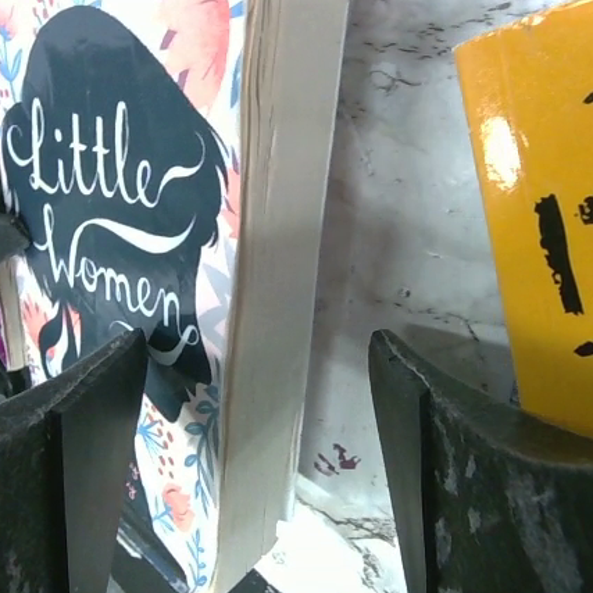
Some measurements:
1. Moving the book at <589, 95> which way, left or right, would make it more off-centre in the picture?
Right.
2. Would a small rightward shift of the gripper, as seen by the wrist camera, take it away from or toward the book at <589, 95>?
Toward.
3. Suppose you trimmed away the left half of the picture. Would most of the cover at <111, 34> remain?
No.
